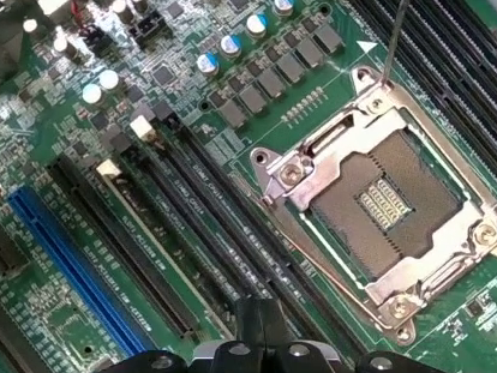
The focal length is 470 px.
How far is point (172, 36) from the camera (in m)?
0.206
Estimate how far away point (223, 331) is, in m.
0.196
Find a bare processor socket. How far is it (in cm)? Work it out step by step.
Location: (387, 200)
Edge pixels: (312, 262), (454, 145)
Size in the image = sqrt((454 - 312)**2 + (262 - 145)**2) = 184 px
Physical size ~ 7.8 cm
Depth = focal length * physical size / size in the image = 470 * 7.8 / 184 = 19.9 cm
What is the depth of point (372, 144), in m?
0.196
